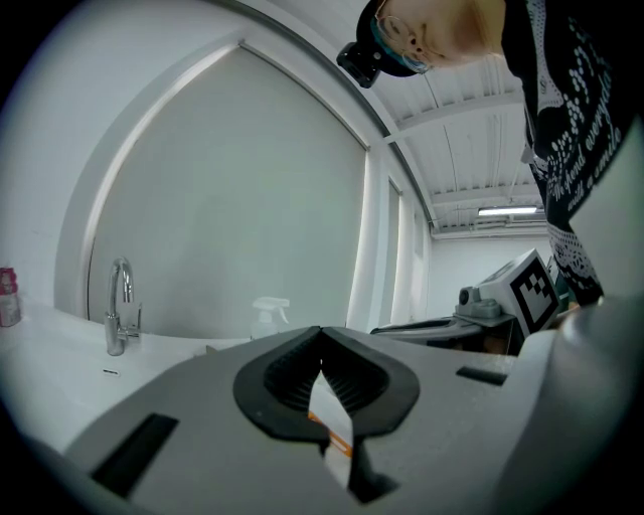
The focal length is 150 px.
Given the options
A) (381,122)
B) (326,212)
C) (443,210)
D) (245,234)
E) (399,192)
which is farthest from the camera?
(443,210)

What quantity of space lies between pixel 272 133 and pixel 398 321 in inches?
93.57

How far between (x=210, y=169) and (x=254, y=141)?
286 mm

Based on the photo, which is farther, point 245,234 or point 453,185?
point 453,185

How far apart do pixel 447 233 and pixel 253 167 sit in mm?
3866

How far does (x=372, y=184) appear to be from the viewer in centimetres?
134.5

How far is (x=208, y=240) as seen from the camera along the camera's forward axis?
543mm

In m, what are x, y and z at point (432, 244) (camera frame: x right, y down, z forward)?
(2.607, -0.227, 3.135)

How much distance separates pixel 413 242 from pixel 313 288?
172.3cm

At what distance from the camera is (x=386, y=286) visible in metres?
1.740

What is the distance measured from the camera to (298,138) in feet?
2.760

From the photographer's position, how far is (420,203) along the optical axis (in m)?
2.410

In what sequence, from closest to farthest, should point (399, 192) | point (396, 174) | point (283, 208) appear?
point (283, 208)
point (396, 174)
point (399, 192)

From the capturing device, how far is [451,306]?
2611 mm

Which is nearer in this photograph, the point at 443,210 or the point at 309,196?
the point at 309,196

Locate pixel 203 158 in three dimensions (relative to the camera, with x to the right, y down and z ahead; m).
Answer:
(-0.516, -0.421, 0.497)

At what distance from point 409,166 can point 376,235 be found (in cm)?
140.1

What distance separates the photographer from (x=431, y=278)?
9.872 feet

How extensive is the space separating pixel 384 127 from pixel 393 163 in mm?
444

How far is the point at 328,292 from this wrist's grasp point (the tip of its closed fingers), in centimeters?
94.9

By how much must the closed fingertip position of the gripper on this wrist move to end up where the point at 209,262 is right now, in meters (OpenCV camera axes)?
(-0.473, -0.022, 0.437)

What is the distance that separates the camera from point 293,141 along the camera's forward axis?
2.678 feet

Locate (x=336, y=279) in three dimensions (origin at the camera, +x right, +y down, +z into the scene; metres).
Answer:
(0.106, 0.179, 1.089)

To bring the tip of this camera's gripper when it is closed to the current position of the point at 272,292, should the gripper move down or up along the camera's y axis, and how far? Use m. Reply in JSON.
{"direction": "down", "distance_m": 0.141}

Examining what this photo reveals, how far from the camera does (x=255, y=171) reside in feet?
2.197

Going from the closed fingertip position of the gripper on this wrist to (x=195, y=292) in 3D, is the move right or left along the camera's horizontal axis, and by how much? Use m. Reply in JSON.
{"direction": "left", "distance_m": 0.520}

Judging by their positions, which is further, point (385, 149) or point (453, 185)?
point (453, 185)
